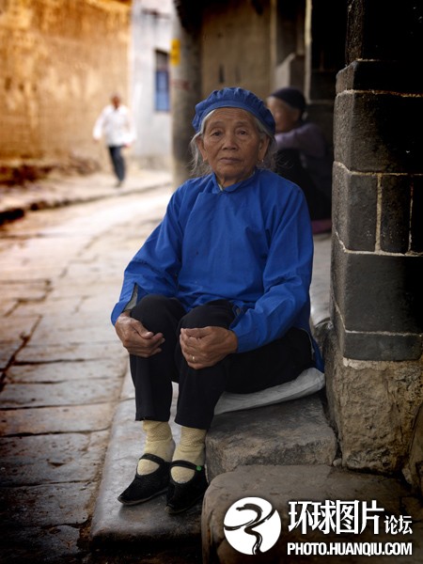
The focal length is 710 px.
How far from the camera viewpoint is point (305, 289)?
228 centimetres

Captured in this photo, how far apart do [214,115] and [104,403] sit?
5.24 feet

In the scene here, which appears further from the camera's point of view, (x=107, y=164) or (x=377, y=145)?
(x=107, y=164)

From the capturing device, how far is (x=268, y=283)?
2.30 metres

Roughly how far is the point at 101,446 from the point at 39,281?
3298 mm

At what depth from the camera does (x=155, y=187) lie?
15.6 meters

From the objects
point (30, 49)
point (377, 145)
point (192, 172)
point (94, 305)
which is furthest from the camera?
point (30, 49)

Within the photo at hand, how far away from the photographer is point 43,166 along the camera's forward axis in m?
14.8

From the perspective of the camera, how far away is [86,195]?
41.9 ft

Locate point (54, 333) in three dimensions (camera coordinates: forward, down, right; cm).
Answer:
(452, 32, -100)

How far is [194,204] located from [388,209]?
29.6 inches

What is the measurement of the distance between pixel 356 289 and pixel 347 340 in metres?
0.15

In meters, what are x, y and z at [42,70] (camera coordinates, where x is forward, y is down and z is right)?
(14.83, -4.38, -3.51)

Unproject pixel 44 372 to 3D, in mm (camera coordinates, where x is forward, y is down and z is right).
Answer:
(3812, 484, -891)

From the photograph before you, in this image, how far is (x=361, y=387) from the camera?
2.12 m

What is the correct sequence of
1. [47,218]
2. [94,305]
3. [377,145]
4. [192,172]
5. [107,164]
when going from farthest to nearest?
[107,164], [47,218], [94,305], [192,172], [377,145]

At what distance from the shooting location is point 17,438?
118 inches

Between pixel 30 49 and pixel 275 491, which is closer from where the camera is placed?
pixel 275 491

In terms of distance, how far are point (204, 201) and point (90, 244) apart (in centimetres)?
533

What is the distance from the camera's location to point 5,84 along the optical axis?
13.7 meters

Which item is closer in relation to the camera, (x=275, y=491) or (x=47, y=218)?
(x=275, y=491)

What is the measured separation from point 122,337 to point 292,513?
76cm

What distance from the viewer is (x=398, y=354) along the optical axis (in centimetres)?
208
